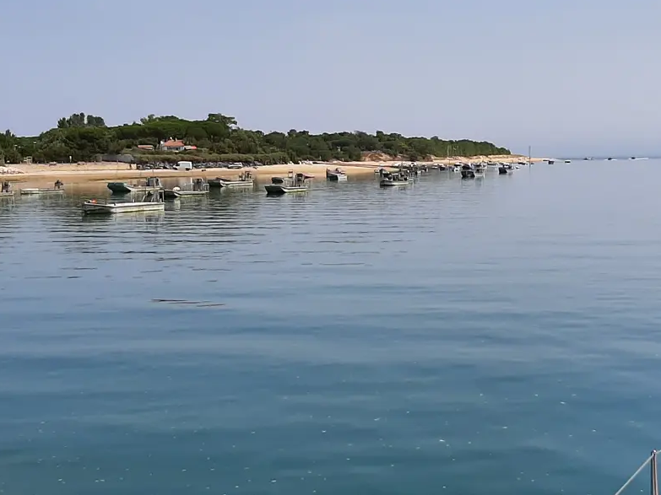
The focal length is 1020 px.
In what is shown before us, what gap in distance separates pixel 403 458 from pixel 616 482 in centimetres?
208

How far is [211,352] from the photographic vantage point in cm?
1647

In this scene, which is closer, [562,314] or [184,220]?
[562,314]

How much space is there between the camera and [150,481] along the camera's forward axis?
374 inches

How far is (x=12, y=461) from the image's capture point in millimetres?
10408

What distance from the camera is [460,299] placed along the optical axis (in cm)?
2196

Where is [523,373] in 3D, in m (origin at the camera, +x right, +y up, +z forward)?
(2.69, -1.75, 13.95)

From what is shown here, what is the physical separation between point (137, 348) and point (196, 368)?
7.71 feet

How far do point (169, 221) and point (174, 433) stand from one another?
1639 inches

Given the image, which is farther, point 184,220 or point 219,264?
point 184,220

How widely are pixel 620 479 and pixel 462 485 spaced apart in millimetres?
1464

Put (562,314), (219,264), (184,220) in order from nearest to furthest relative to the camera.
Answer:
(562,314), (219,264), (184,220)

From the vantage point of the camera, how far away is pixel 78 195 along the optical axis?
7935 centimetres

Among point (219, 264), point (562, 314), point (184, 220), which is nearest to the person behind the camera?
point (562, 314)

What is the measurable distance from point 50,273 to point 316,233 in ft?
48.1

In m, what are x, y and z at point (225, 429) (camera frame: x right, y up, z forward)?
(-1.14, -2.01, 11.32)

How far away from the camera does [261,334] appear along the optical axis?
1817cm

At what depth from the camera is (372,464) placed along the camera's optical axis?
9781 millimetres

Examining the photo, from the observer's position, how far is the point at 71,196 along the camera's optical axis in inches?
3080

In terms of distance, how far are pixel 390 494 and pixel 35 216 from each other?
163 ft

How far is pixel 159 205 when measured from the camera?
2345 inches

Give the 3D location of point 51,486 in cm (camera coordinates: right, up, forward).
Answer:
(-253, -218, 945)
